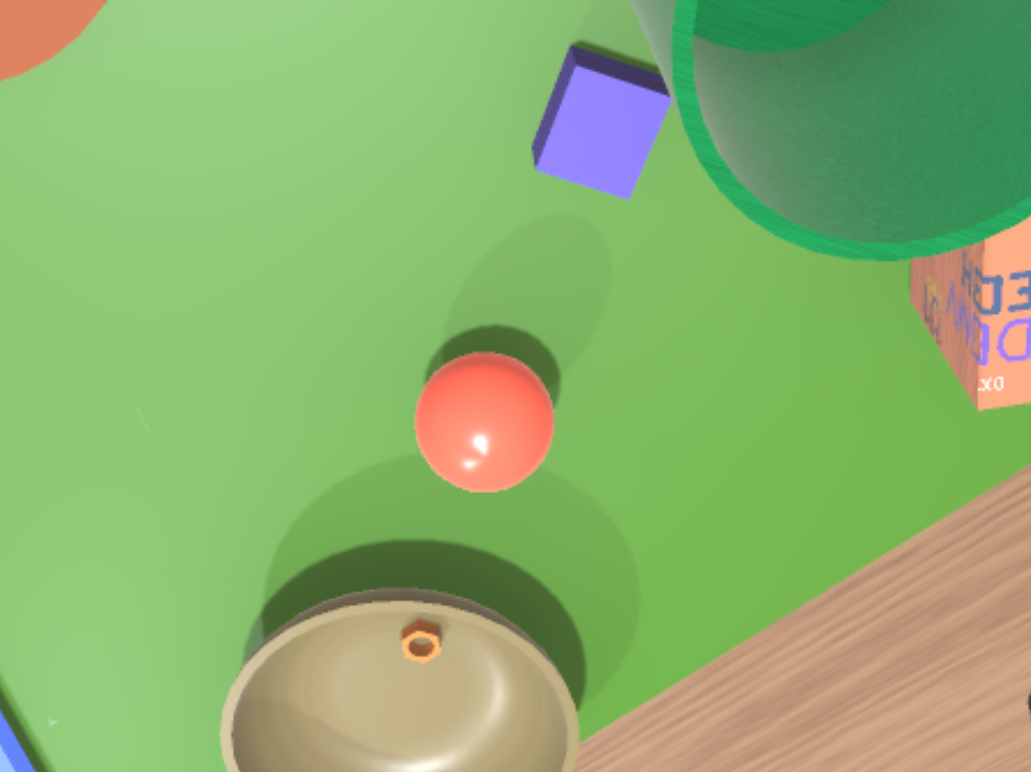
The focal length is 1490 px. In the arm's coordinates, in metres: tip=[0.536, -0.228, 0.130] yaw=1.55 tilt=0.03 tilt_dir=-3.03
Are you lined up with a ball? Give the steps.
Ball: pixel (484, 421)
Where the gripper would land: (445, 14)
Gap right in the picture: about 0.013 m
Gap up in the picture: about -0.080 m
Picture right, in the arm's axes = (cos(yaw), sin(yaw)) = (cos(1.55), sin(1.55)) = (0.021, 1.000)
Picture up, in the arm's axes = (-sin(yaw), cos(yaw)) = (-1.000, 0.021)
Move = gap right * picture right + gap up * picture up = 0.013 * (0.021, 1.000) + (-0.080) * (-1.000, 0.021) = (0.080, 0.011) m
Target = tip + move = (0.536, -0.228) + (0.080, 0.011) = (0.616, -0.217) m
Length of the move = sqrt(0.080^2 + 0.011^2) = 0.081 m
Lined up (within 0.02 m)? 0.081 >= 0.02, so no
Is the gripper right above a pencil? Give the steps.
Pencil: pixel (3, 752)
Where the gripper would land: (445, 14)
Gap right in the picture: about -0.112 m
Gap up in the picture: about -0.203 m
Picture right, in the arm's axes = (cos(yaw), sin(yaw)) = (cos(1.55), sin(1.55)) = (0.021, 1.000)
Picture up, in the arm's axes = (-sin(yaw), cos(yaw)) = (-1.000, 0.021)
Move = gap right * picture right + gap up * picture up = -0.112 * (0.021, 1.000) + (-0.203) * (-1.000, 0.021) = (0.201, -0.116) m
Target = tip + move = (0.536, -0.228) + (0.201, -0.116) = (0.737, -0.344) m
Length of the move = sqrt(0.201^2 + (-0.116)^2) = 0.232 m
Lined up (within 0.02 m)? 0.232 >= 0.02, so no
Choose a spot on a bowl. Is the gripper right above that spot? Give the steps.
Bowl: pixel (398, 731)
Where the gripper would land: (445, 14)
Gap right in the picture: about -0.002 m
Gap up in the picture: about -0.196 m
Picture right, in the arm's axes = (cos(yaw), sin(yaw)) = (cos(1.55), sin(1.55)) = (0.021, 1.000)
Picture up, in the arm's axes = (-sin(yaw), cos(yaw)) = (-1.000, 0.021)
Move = gap right * picture right + gap up * picture up = -0.002 * (0.021, 1.000) + (-0.196) * (-1.000, 0.021) = (0.196, -0.006) m
Target = tip + move = (0.536, -0.228) + (0.196, -0.006) = (0.732, -0.234) m
Length of the move = sqrt(0.196^2 + (-0.006)^2) = 0.196 m
Lined up (within 0.02 m)? 0.196 >= 0.02, so no
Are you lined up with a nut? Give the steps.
Nut: pixel (421, 632)
Where the gripper would land: (445, 14)
Gap right in the picture: about 0.002 m
Gap up in the picture: about -0.156 m
Picture right, in the arm's axes = (cos(yaw), sin(yaw)) = (cos(1.55), sin(1.55)) = (0.021, 1.000)
Picture up, in the arm's axes = (-sin(yaw), cos(yaw)) = (-1.000, 0.021)
Move = gap right * picture right + gap up * picture up = 0.002 * (0.021, 1.000) + (-0.156) * (-1.000, 0.021) = (0.156, -0.001) m
Target = tip + move = (0.536, -0.228) + (0.156, -0.001) = (0.692, -0.229) m
Length of the move = sqrt(0.156^2 + (-0.001)^2) = 0.156 m
Lined up (within 0.02 m)? 0.156 >= 0.02, so no
